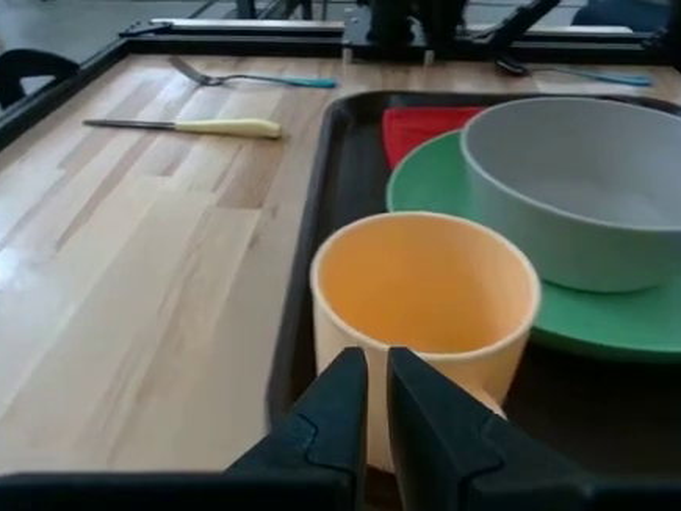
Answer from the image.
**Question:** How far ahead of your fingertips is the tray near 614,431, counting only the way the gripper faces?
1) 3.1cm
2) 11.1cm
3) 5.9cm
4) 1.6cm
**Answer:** 2

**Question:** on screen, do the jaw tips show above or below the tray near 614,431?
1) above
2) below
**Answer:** 1

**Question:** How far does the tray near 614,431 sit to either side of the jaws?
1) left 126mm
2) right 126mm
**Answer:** 2

